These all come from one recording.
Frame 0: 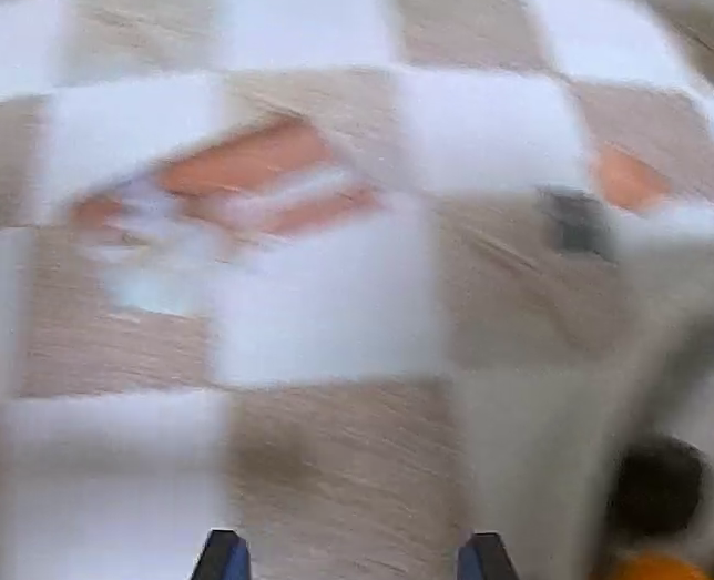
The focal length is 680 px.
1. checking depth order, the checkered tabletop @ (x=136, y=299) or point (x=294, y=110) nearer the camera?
The checkered tabletop @ (x=136, y=299) is closer to the camera.
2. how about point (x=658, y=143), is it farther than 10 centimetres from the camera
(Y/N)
Y
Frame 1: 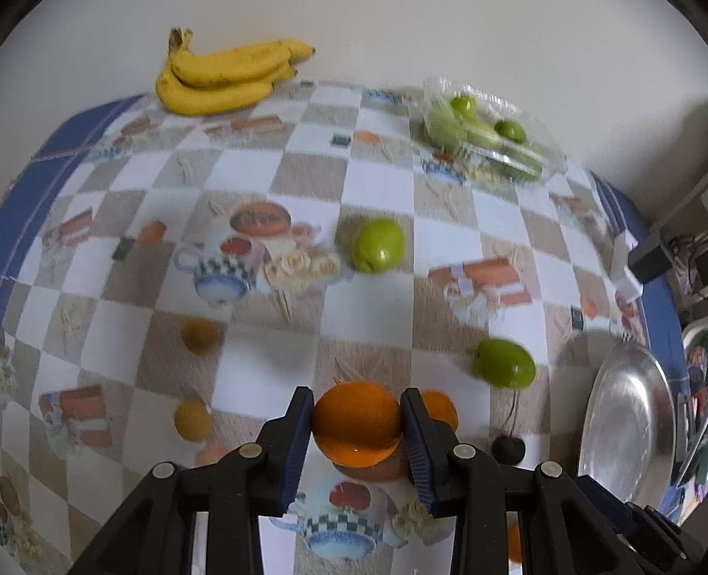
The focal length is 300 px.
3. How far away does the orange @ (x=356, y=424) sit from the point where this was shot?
That's 9.8 centimetres.
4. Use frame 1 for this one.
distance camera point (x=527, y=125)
33.5 centimetres from the camera.
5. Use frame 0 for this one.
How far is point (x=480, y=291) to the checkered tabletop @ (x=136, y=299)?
Around 10.6 centimetres.
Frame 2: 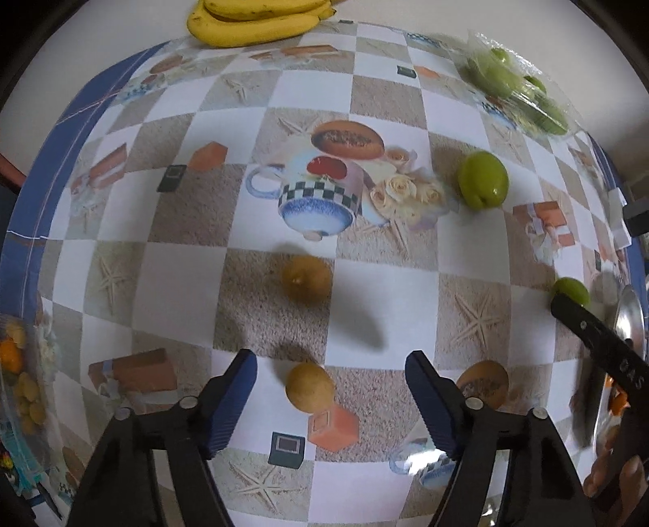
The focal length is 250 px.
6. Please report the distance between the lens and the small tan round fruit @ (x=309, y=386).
Around 11.3 centimetres.
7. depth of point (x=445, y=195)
15.8 centimetres from the camera.
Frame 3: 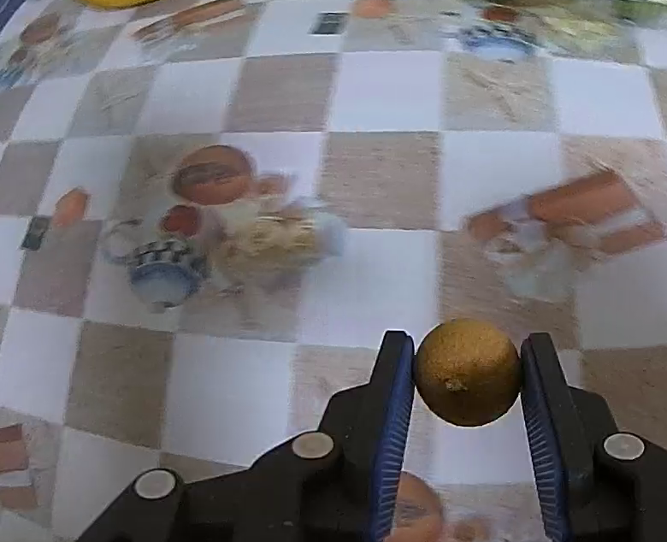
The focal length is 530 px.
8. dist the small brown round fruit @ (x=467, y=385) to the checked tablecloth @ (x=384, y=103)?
About 22.2 centimetres.
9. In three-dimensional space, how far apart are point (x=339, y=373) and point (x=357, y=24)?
The distance is about 22.8 centimetres.
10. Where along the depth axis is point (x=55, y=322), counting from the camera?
Point (x=55, y=322) sits about 28.5 centimetres away.
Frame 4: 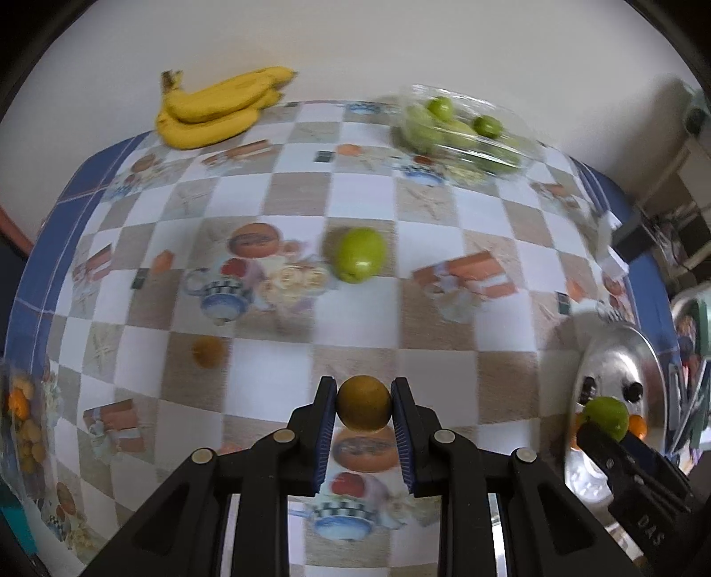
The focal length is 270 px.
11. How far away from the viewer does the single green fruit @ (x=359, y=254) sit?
The single green fruit @ (x=359, y=254) sits about 19.9 centimetres away.
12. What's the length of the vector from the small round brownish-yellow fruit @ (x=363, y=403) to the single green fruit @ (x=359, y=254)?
About 12.4 centimetres.
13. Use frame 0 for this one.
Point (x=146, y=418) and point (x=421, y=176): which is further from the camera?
Point (x=421, y=176), I'd say.
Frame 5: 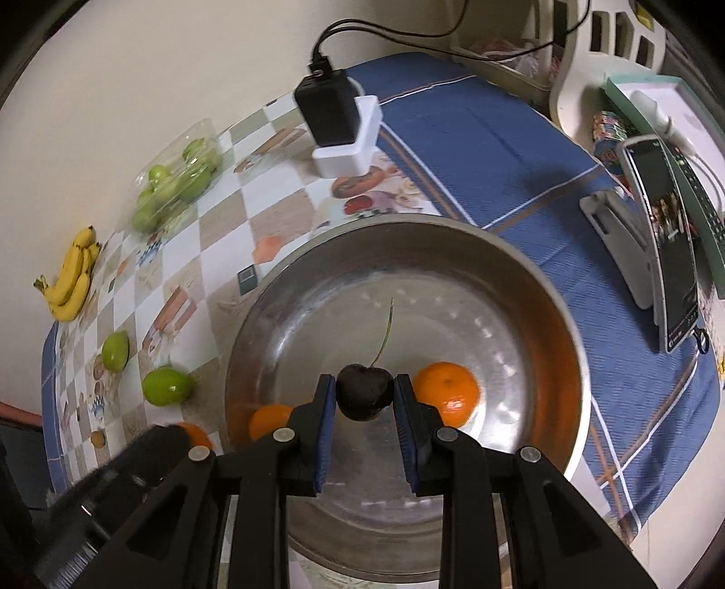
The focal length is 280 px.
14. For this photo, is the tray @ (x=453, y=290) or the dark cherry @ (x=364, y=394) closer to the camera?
The nearer one is the dark cherry.
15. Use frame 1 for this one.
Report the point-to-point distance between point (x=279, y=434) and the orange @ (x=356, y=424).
I'd say 3.1 centimetres.
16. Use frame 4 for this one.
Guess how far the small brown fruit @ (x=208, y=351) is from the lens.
Roughly 19.8 centimetres.
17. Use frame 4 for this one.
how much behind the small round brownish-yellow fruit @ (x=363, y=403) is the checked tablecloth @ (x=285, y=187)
The checked tablecloth @ (x=285, y=187) is 15.6 centimetres farther back.
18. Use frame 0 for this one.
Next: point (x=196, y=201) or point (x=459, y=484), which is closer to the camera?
That's point (x=459, y=484).
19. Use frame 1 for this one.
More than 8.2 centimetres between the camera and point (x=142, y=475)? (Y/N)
Y
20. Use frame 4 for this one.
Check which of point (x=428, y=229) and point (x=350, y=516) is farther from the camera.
Point (x=428, y=229) is more distant.
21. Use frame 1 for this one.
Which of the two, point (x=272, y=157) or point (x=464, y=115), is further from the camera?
That would be point (x=464, y=115).
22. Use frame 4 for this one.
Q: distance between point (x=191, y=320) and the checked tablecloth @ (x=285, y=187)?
That's roughly 16.4 centimetres.
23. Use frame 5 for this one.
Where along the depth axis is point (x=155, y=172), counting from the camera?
It's roughly 30.5 centimetres from the lens.
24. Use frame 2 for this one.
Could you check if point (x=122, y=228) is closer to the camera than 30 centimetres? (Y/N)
Y
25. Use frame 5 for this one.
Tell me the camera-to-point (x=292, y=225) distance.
Around 23.9 centimetres.
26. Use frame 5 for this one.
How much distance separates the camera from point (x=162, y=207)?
Looks like 27.9 centimetres.
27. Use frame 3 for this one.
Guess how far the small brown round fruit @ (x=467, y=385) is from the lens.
11.1 centimetres from the camera.
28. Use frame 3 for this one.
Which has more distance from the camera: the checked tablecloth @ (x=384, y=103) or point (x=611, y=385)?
That's the checked tablecloth @ (x=384, y=103).
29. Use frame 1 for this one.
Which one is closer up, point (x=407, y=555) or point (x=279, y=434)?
Point (x=279, y=434) is nearer the lens.
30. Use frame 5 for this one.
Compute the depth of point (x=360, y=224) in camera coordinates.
Close to 18.1 centimetres.
